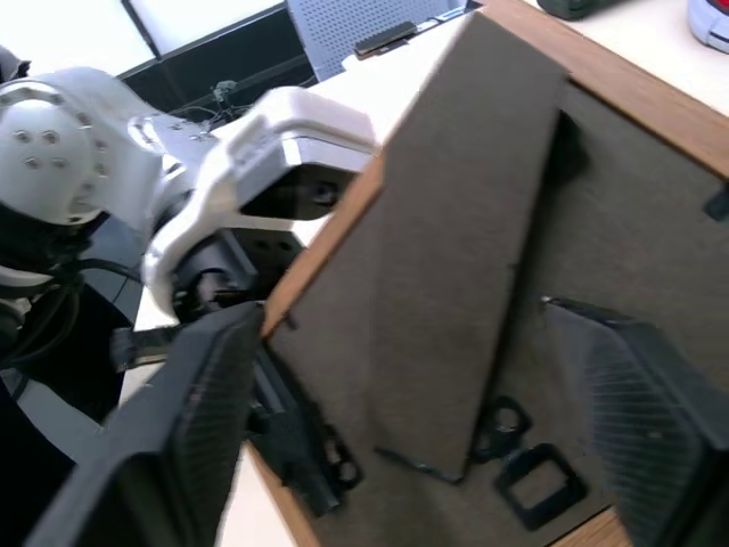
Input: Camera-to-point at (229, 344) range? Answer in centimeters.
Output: 8.0
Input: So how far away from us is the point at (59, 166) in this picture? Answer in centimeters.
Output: 20.2
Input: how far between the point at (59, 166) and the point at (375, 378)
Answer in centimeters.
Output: 17.7
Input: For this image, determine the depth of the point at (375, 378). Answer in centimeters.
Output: 13.2
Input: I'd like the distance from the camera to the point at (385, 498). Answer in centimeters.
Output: 13.1
